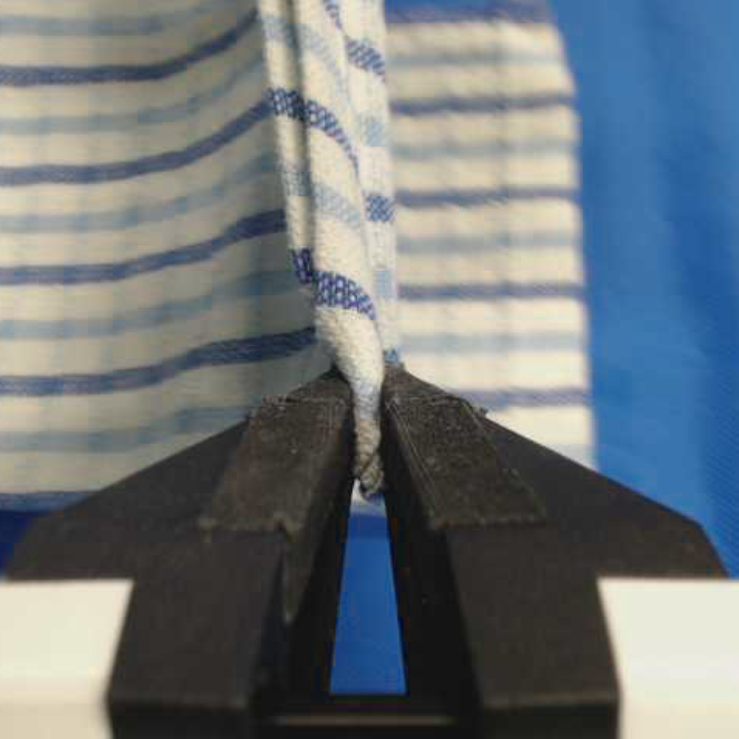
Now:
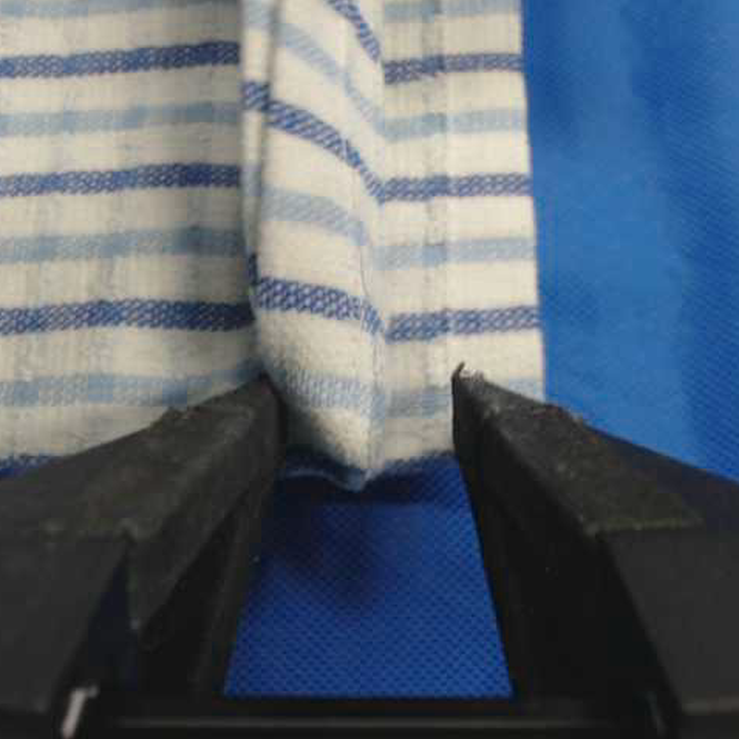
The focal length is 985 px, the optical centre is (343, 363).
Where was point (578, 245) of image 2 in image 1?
[620, 339]
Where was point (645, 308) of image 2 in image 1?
[672, 392]
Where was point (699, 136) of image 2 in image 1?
[717, 253]
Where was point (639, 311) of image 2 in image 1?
[667, 394]
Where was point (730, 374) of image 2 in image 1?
[738, 447]
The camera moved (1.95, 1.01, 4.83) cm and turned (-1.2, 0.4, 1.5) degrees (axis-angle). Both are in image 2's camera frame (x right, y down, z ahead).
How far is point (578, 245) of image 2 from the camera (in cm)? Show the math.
In image 1: (620, 339)
Lens distortion: small
With the camera's turn undone = (620, 339) rotated by (1.2, -0.4, -1.5) degrees = (612, 311)
Parallax in y = 311 - 245 = 66 px
Pixels from centre = 311 - 363 = -52 px
Depth = (focal length * move down - pixels from centre * move ahead) / parallax = (985 * 1.01 - (-52) * 4.83) / 66 = (994.85 - (-251.16)) / 66 = 1246.01 / 66 = 18.9 cm
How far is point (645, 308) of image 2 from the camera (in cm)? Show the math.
In image 1: (672, 392)
Lens distortion: small
With the camera's turn undone = (672, 392) rotated by (1.2, -0.4, -1.5) degrees = (665, 363)
Parallax in y = 363 - 308 = 55 px
Pixels from centre = 363 - 363 = 0 px
Depth = (focal length * move down - pixels from centre * move ahead) / parallax = (985 * 1.01 - 0 * 4.83) / 55 = (994.85 - 0) / 55 = 994.85 / 55 = 18.1 cm
